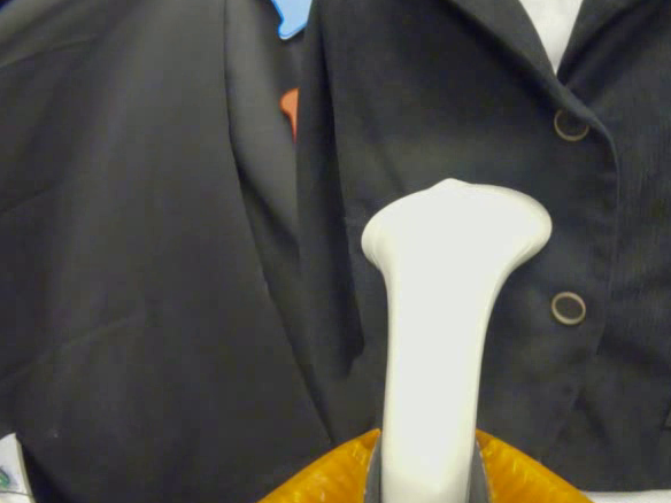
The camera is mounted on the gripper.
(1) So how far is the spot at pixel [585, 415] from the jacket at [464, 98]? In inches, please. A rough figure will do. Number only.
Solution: 10
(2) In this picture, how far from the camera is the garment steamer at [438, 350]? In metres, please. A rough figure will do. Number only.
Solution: 0.12
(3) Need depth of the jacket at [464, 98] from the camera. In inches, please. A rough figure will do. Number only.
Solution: 8
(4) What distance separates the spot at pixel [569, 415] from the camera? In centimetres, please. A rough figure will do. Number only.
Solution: 19
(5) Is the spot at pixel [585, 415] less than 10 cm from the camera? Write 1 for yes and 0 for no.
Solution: 0
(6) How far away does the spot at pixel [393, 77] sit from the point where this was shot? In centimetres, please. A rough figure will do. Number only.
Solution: 22
